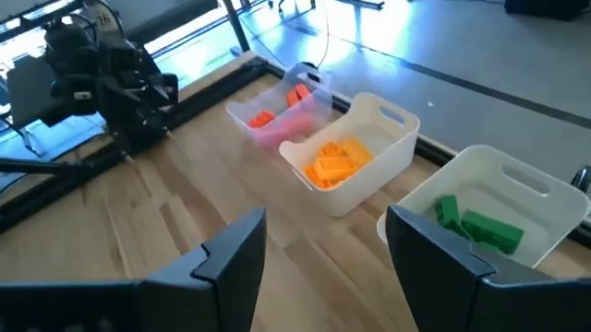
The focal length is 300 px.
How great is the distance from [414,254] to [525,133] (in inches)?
80.43

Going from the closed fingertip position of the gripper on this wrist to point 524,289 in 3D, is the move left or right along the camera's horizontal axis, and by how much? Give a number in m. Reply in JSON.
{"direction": "right", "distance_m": 0.026}

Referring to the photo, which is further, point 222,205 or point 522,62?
point 522,62

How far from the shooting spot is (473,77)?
2.10 meters

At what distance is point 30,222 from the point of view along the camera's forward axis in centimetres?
64.6

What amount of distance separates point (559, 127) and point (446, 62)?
3.061 feet

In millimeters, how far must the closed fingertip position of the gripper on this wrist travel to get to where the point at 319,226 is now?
371

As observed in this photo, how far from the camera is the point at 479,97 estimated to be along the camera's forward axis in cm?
197.2

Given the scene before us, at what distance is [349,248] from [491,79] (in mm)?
2160

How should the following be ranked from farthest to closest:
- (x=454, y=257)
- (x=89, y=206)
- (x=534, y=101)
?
(x=534, y=101), (x=89, y=206), (x=454, y=257)

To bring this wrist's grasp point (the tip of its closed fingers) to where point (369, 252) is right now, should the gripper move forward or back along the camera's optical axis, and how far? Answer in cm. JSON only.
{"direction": "forward", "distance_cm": 31.5}

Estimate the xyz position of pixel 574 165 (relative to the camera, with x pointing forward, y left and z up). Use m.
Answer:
(1.485, -1.368, 0.004)

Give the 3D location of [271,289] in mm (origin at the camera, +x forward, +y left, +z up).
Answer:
(419, 41, -172)

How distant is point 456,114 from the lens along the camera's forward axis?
1.91 m

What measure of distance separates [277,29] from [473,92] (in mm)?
2184

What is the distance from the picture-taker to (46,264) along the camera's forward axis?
550 mm

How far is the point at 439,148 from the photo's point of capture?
0.50 meters

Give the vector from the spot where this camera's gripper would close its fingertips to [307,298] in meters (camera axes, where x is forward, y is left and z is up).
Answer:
(0.290, 0.002, -0.158)

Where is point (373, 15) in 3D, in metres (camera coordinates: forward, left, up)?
(3.181, -0.769, 1.615)

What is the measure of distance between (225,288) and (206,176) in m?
0.58

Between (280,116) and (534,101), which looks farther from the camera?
(534,101)

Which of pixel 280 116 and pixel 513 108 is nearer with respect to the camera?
pixel 280 116

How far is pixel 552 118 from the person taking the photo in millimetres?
1713

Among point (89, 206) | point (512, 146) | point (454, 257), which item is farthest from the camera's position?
point (512, 146)

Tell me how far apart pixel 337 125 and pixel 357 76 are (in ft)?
6.82

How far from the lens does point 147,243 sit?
528mm

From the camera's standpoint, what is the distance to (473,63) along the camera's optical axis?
221.7 cm
